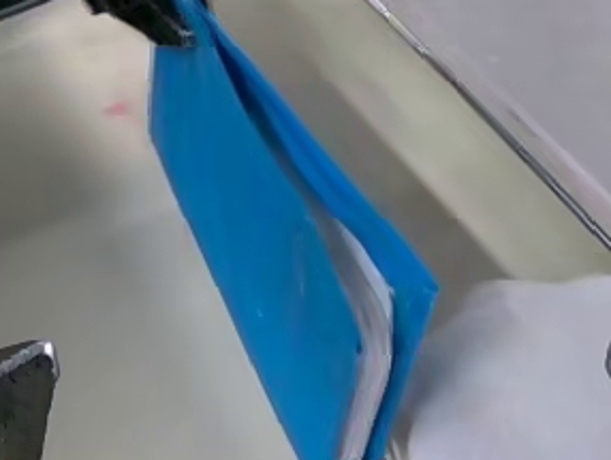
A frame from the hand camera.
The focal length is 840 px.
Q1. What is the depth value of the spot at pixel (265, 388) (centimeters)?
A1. Around 26.0 cm.

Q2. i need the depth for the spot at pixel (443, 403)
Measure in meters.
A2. I'd say 0.246 m.

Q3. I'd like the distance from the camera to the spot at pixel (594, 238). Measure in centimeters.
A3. It's about 29.3 cm away.

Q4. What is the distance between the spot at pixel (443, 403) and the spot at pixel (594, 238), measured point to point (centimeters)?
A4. I get 8.8 cm.

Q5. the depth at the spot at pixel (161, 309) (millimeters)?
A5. 283 mm, roughly.

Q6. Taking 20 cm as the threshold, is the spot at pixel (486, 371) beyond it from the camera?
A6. yes

